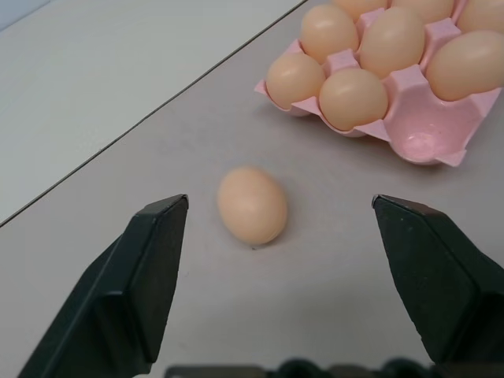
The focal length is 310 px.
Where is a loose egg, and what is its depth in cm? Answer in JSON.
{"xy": [252, 204], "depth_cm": 16.5}
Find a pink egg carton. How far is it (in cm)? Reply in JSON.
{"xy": [429, 131], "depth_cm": 18.5}
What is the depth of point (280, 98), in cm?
20.4
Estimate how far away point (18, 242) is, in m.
0.23
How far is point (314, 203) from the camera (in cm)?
18.9
